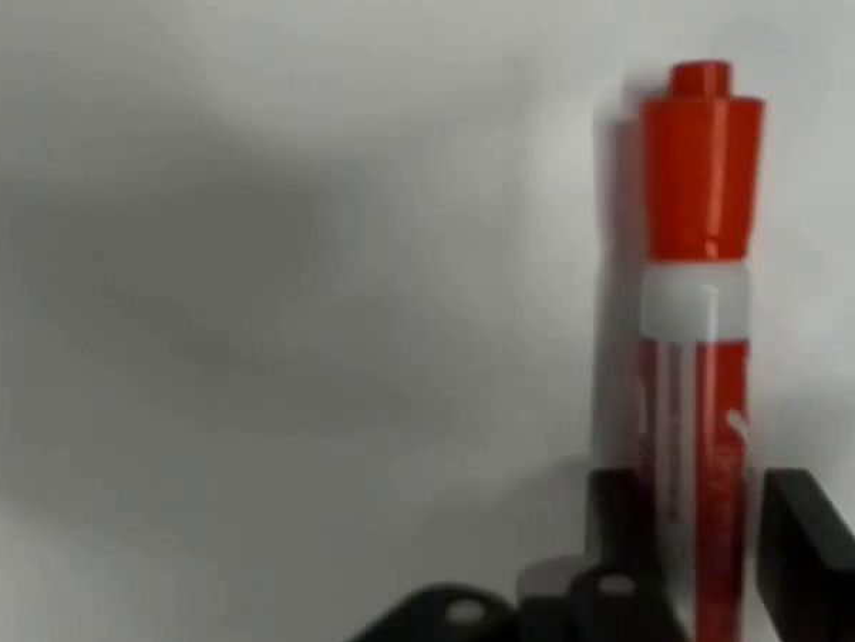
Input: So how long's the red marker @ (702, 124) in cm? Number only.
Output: 7.9
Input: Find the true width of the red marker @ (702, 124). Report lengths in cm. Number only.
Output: 1.6
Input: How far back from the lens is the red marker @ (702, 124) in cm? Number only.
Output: 14.8
